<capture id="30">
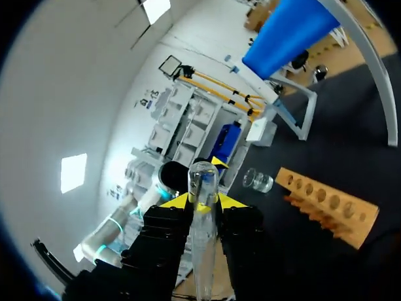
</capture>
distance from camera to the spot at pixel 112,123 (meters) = 2.29
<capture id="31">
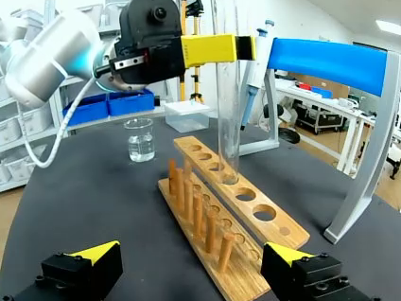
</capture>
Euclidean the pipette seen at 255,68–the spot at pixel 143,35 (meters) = 0.22
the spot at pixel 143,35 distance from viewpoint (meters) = 0.19
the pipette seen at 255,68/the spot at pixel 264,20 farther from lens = spot at pixel 264,20
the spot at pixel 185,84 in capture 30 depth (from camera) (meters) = 1.76
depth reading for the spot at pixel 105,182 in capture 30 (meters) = 2.44
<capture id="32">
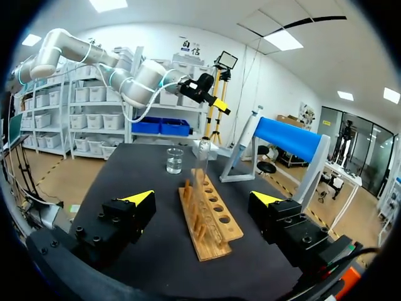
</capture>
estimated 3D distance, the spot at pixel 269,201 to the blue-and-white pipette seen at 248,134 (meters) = 0.34
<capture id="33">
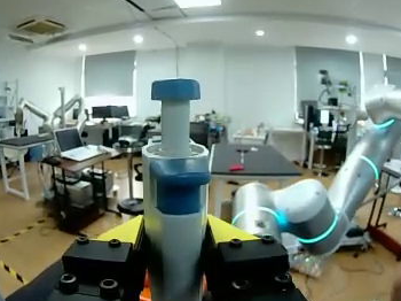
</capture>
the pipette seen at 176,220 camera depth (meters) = 0.09
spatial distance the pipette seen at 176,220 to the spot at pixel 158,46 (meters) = 5.51
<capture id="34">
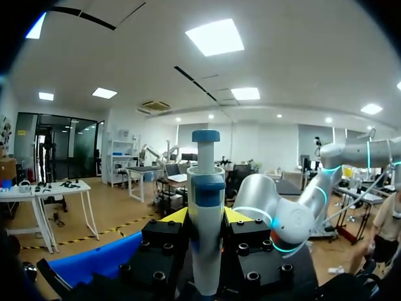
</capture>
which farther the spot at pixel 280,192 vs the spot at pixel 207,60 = spot at pixel 207,60
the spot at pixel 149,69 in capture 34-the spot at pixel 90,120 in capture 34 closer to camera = spot at pixel 149,69 in capture 34
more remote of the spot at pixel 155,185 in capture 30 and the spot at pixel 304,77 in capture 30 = spot at pixel 304,77 in capture 30
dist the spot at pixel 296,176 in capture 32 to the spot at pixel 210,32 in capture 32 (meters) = 3.57
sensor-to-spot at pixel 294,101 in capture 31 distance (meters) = 3.05
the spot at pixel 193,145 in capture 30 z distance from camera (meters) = 1.87
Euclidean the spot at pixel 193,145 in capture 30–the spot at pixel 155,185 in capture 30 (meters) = 1.40
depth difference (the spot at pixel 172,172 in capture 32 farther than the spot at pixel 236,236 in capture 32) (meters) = 0.32
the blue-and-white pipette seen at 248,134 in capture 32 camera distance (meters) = 0.40
